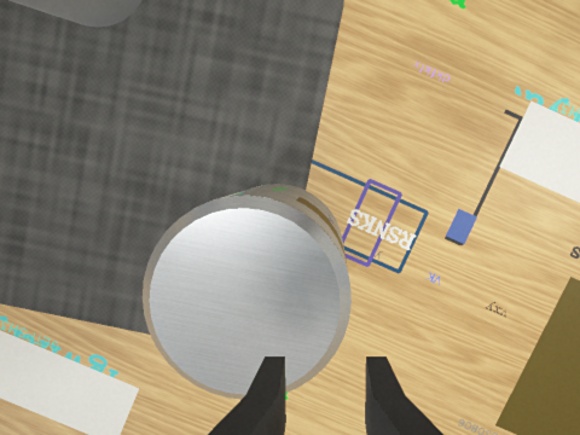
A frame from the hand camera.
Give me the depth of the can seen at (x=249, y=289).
17 cm

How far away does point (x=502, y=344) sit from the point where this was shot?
27 cm

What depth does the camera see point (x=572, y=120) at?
26 cm

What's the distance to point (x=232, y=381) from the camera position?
17 cm

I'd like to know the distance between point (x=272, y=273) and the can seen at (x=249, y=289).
1 cm

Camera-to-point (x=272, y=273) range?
17 cm

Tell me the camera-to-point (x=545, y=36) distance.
25 cm

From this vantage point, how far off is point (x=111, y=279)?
29 cm

